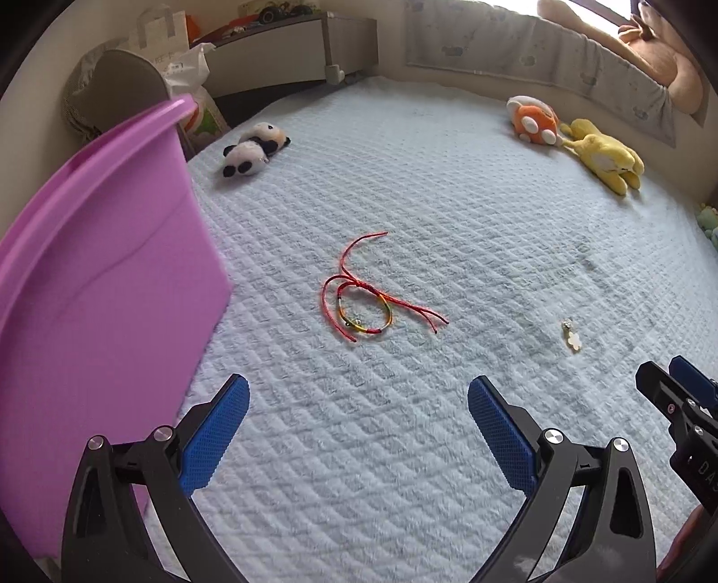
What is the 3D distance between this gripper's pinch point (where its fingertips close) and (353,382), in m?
0.07

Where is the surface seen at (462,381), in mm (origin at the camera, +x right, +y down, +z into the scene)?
(80, 63, 195)

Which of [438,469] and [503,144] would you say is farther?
[503,144]

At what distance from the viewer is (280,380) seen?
0.20 metres

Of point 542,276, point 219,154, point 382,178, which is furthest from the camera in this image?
point 219,154

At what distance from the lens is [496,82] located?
656 mm

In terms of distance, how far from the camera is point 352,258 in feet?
0.87

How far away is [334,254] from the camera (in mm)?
270

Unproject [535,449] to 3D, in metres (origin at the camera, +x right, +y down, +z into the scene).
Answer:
(0.053, 0.045, 0.061)

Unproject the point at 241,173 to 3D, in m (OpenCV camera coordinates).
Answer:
(-0.181, -0.195, 0.365)

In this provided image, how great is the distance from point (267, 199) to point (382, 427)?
11.90 inches

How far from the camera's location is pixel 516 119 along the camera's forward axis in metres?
0.45

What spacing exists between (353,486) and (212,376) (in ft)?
0.47

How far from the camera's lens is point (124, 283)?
0.11 meters

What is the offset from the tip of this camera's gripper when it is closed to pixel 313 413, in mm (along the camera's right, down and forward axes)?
(-33, 47, 56)

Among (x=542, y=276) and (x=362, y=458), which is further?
(x=542, y=276)

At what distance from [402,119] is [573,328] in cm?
51.2

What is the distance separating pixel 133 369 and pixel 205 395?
0.08 m

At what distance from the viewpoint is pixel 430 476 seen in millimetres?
156

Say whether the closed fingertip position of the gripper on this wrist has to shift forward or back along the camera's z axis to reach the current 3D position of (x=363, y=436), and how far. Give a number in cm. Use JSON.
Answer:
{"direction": "forward", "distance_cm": 4.6}

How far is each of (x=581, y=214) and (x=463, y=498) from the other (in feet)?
1.37

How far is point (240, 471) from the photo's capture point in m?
0.16

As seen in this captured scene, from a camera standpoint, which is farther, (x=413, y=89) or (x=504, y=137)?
(x=413, y=89)

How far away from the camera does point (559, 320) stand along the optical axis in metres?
0.21

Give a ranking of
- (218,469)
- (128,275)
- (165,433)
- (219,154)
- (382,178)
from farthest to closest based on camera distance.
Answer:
(219,154)
(382,178)
(218,469)
(128,275)
(165,433)

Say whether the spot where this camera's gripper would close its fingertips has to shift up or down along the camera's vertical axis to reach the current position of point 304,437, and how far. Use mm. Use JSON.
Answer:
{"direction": "down", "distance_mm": 63}

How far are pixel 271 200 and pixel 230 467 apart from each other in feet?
1.00
